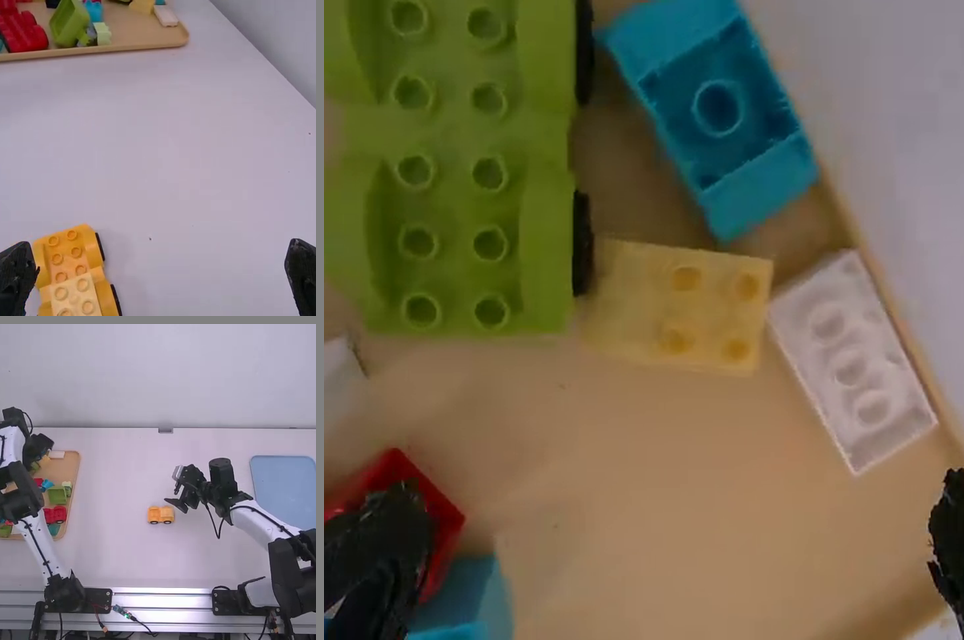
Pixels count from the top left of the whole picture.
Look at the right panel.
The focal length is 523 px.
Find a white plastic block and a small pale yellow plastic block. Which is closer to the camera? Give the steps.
White plastic block: at (852, 362), depth ≈ 15.6 cm
Small pale yellow plastic block: at (679, 308), depth ≈ 13.5 cm
Depths: 13.5 < 15.6
Answer: small pale yellow plastic block
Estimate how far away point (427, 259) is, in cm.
12.3
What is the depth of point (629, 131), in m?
0.144
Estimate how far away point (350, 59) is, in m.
0.107
